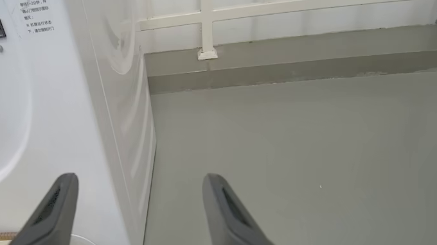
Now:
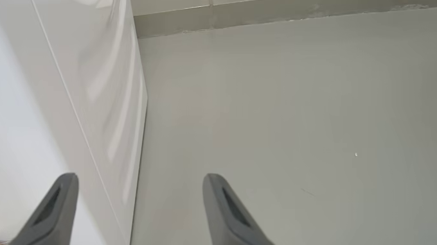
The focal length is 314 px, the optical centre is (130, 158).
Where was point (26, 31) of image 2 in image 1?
[96, 92]
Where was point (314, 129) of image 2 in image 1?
[290, 168]
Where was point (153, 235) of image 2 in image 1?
[160, 244]
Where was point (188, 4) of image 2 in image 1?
[190, 68]
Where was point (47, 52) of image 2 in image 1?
[104, 104]
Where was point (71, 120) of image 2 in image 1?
[112, 145]
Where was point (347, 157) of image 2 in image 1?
[315, 189]
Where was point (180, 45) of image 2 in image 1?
[184, 101]
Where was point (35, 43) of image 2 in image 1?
[99, 98]
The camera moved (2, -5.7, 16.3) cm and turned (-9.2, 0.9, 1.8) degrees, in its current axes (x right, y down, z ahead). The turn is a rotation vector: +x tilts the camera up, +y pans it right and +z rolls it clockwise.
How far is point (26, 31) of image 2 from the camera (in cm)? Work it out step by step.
In image 1: (96, 92)
Lens distortion: small
Without the rotation = (96, 92) rotated by (9.2, -0.9, -1.8) degrees = (86, 38)
Disparity in x = 86 - 26 = 60 px
Pixels from centre = 86 - 130 = -44 px
Depth = (focal length × move right - pixels from centre × move ahead) / disparity = (314 × 2 - (-44) × 16.3) / 60 = (628 - (-717.2)) / 60 = 1345.2 / 60 = 22.4 cm
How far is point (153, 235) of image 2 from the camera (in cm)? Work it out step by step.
In image 1: (160, 244)
Lens distortion: small
Without the rotation = (160, 244) rotated by (9.2, -0.9, -1.8) degrees = (156, 191)
Disparity in y = 191 - 235 = -44 px
Pixels from centre = 191 - 158 = 33 px
Depth = (focal length × move down - pixels from centre × move ahead) / disparity = (314 × (-5.7) - 33 × 16.3) / (-44) = (-1789.8 - 537.9) / (-44) = -2327.7 / (-44) = 52.9 cm
